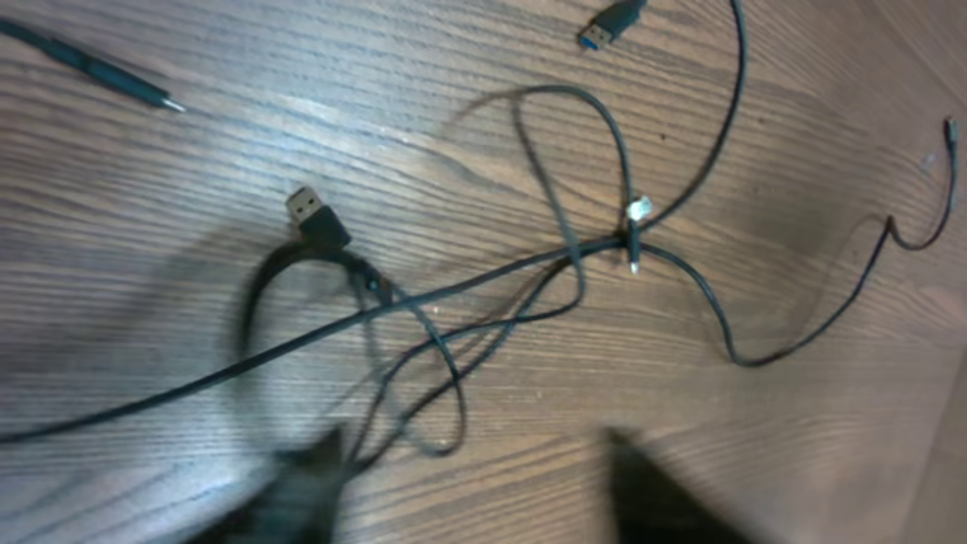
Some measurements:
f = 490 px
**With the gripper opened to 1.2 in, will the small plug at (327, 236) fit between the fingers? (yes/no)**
yes

